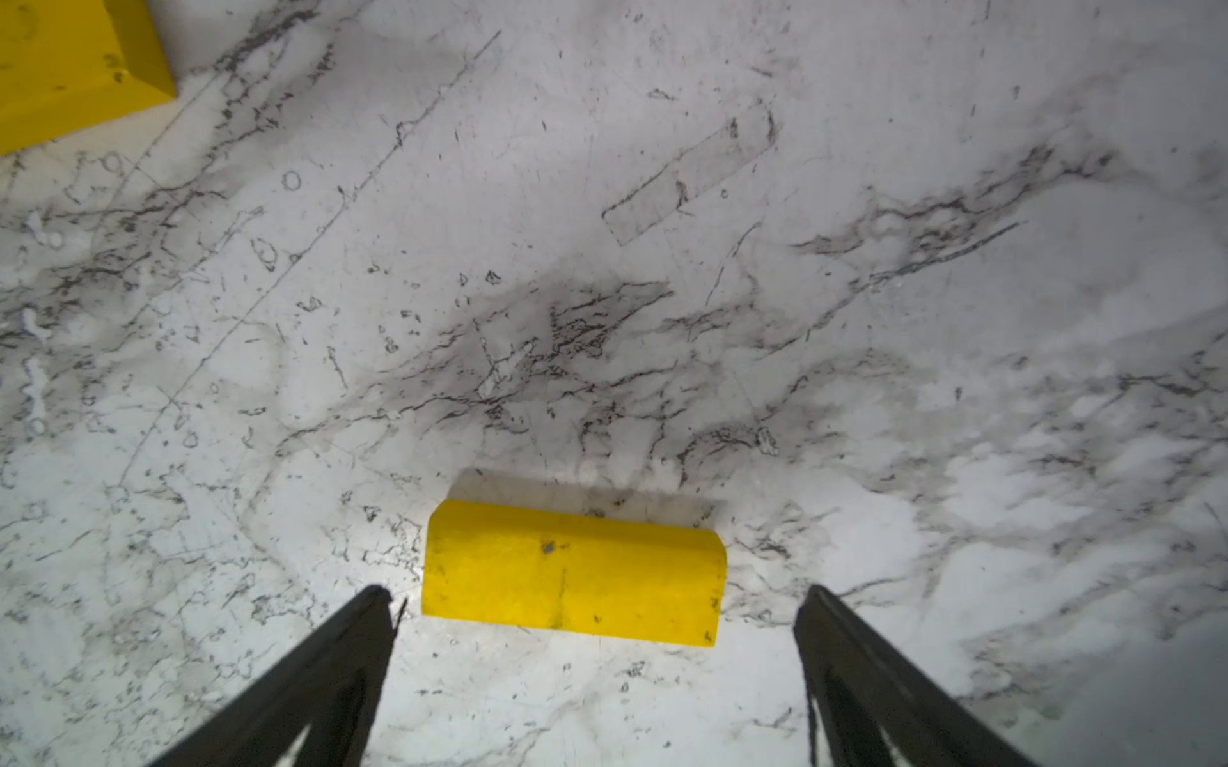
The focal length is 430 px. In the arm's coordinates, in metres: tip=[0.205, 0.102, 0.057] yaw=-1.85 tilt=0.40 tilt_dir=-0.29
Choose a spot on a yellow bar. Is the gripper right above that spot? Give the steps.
Yellow bar: pixel (531, 568)
Going straight down, the gripper lands at: (602, 546)
Offset right in the picture ≈ -0.021 m
Offset up in the picture ≈ -0.007 m
Picture right, in the arm's axes = (cos(yaw), sin(yaw)) = (cos(-1.85), sin(-1.85)) = (-0.276, -0.961)
Picture up, in the arm's axes = (-sin(yaw), cos(yaw)) = (0.961, -0.276)
Move = offset right × picture right + offset up × picture up = -0.021 × (-0.276, -0.961) + (-0.007) × (0.961, -0.276) = (-0.001, 0.022) m
Target = tip + move = (0.205, 0.102) + (-0.001, 0.022) = (0.204, 0.124) m
Length of the move = √((-0.001)² + 0.022²) = 0.022 m
Lined up (within 0.02 m)? 0.022 ≥ 0.02, so no
